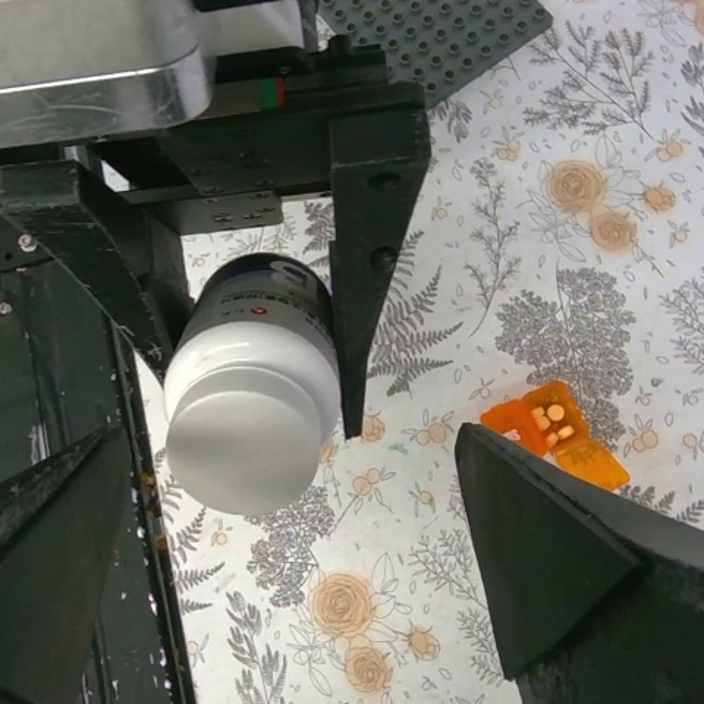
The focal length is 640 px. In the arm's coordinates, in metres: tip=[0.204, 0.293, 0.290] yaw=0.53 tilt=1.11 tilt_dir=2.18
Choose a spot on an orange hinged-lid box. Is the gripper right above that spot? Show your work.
Orange hinged-lid box: pixel (541, 421)
Where the gripper would land: (297, 440)
Gap right in the image ≈ 0.114 m
Gap up in the image ≈ 0.035 m
Image right, in the arm's axes = (cos(yaw), sin(yaw)) = (cos(0.53), sin(0.53)) = (0.863, 0.506)
Image up, in the arm's axes = (-sin(yaw), cos(yaw)) = (-0.506, 0.863)
Move = gap right * image right + gap up * image up = 0.114 * (0.863, 0.506) + 0.035 * (-0.506, 0.863) = (0.081, 0.088) m
Target = tip + move = (0.204, 0.293) + (0.081, 0.088) = (0.285, 0.381) m
Distance to move = sqrt(0.081^2 + 0.088^2) = 0.120 m
Lined up (within 0.02 m)? 0.120 >= 0.02, so no
